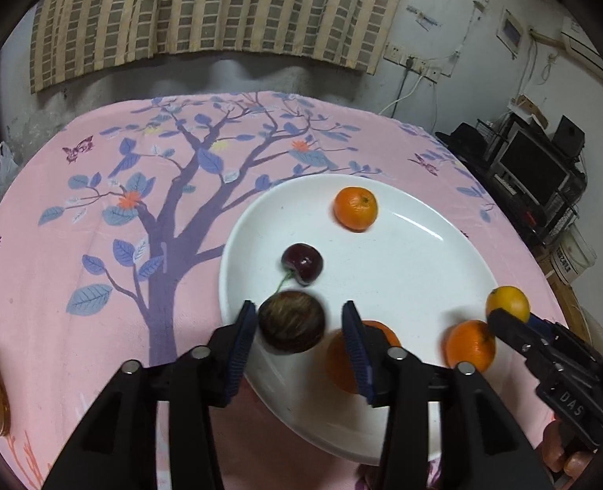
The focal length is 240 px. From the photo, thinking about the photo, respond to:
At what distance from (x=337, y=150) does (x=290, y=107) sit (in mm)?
157

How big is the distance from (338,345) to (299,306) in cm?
3.2

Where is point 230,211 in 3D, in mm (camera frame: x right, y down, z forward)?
(-65, -31, 213)

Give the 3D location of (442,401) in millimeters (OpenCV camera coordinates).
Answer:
(49, 54, 60)

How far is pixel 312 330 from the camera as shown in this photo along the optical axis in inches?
5.12

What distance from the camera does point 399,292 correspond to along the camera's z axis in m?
0.191

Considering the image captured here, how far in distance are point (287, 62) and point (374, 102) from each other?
427 mm

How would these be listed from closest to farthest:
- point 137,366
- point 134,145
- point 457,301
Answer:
point 137,366, point 457,301, point 134,145

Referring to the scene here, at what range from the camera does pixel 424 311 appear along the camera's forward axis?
0.596 ft

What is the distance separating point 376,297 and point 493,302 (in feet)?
0.309

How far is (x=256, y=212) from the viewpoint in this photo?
0.577 ft

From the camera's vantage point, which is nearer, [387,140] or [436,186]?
[436,186]

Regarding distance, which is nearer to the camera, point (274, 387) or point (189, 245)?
point (274, 387)

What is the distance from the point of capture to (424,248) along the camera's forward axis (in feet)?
0.757

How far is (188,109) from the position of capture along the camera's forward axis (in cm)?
34.1

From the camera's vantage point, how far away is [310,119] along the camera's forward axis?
0.394 metres

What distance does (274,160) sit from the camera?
0.921 ft

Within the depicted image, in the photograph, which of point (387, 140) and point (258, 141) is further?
point (387, 140)

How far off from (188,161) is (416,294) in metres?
0.278

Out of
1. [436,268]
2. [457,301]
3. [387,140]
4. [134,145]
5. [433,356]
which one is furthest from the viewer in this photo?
[387,140]

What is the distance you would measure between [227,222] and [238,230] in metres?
0.052

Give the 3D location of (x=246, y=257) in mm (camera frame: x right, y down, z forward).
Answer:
(-36, 8, 156)

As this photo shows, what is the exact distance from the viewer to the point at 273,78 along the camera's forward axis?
0.754m
